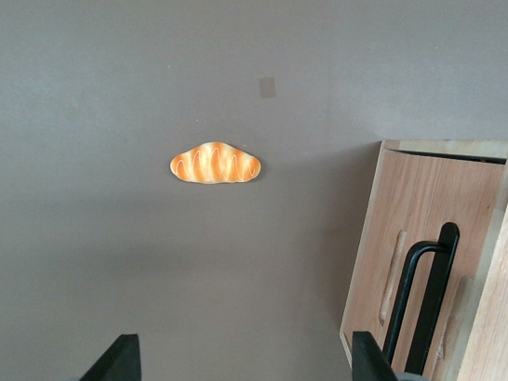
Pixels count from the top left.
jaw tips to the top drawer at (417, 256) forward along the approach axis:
16.4cm.
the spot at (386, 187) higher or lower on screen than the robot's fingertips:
Higher.
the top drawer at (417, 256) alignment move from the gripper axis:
Right 14.7cm / down 2.2cm.
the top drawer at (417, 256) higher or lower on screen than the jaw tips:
Higher.
